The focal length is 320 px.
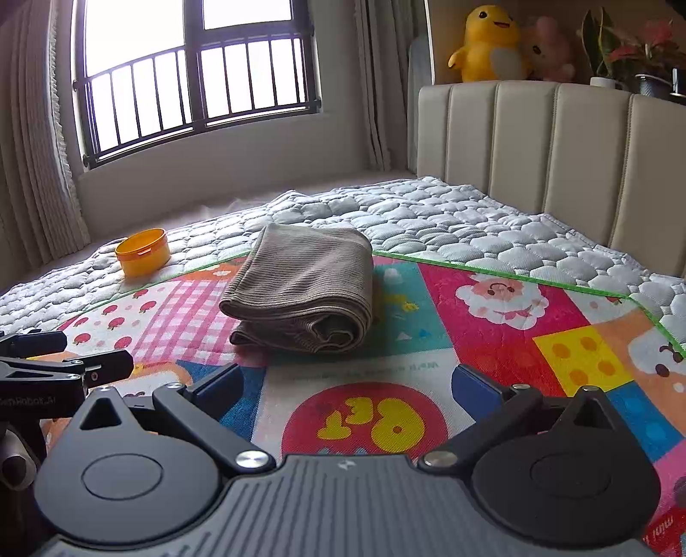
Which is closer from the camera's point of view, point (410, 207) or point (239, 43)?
point (410, 207)

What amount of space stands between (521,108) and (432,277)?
1.712ft

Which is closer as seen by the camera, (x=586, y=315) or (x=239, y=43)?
(x=586, y=315)

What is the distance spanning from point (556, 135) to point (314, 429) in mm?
705

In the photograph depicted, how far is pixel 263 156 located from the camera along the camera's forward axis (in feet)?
4.977

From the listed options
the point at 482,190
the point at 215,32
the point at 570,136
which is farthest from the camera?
the point at 215,32

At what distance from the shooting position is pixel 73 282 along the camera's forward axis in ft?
1.785

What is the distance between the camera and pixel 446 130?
2.743 ft

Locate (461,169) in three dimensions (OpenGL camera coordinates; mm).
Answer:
(326, 346, -832)

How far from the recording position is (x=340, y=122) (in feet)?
5.170

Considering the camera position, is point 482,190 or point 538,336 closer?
point 538,336

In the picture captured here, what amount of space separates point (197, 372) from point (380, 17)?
1881mm

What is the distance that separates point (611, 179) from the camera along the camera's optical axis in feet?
1.409

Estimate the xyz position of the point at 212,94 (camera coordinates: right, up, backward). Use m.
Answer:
(-0.697, 1.013, -1.327)

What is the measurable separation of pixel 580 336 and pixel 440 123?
795 millimetres

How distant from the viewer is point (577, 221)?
0.535 meters

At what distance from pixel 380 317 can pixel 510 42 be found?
1037 millimetres

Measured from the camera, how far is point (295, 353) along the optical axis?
32.3cm

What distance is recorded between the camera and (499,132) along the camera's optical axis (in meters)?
0.665

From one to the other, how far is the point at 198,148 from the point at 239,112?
0.290 metres

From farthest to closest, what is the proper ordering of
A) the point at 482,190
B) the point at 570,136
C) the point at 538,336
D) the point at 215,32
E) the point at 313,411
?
the point at 215,32
the point at 482,190
the point at 570,136
the point at 538,336
the point at 313,411

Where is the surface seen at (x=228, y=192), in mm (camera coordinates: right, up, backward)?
(-610, 506, -1522)

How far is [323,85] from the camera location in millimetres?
1460
